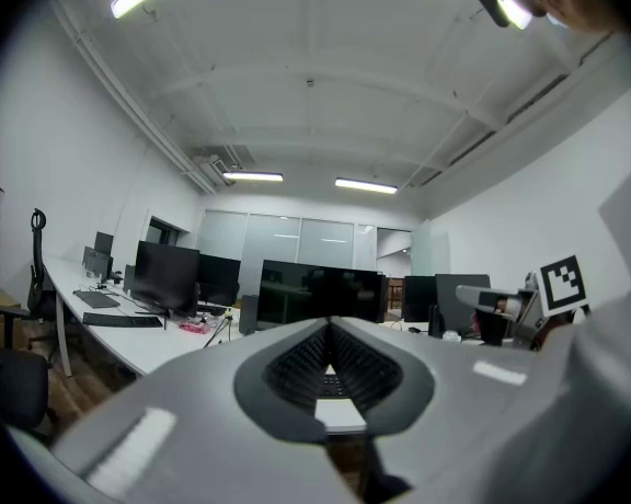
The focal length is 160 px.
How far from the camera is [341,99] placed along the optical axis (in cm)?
178.0

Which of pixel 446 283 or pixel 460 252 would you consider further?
pixel 460 252

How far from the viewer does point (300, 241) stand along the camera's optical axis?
335.7cm

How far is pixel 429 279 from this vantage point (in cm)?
111.2

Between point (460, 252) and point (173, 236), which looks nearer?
point (460, 252)

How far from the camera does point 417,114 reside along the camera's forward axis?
1746 millimetres

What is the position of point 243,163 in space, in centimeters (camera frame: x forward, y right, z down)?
(351.7, -177.1, -212.2)

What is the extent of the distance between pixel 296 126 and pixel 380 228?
2.663 meters

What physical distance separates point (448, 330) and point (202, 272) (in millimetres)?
1739

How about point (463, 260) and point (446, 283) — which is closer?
point (446, 283)

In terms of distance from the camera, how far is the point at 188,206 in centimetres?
310.4

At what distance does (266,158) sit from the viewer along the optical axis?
3.337m

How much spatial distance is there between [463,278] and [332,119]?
9.086 ft

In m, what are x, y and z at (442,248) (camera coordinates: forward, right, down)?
(2.685, 2.429, -0.038)

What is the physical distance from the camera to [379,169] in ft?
9.961

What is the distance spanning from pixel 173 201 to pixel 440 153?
5.397m

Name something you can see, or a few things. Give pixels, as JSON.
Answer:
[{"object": "keyboard", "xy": [328, 379]}]

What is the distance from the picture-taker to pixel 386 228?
3.449m
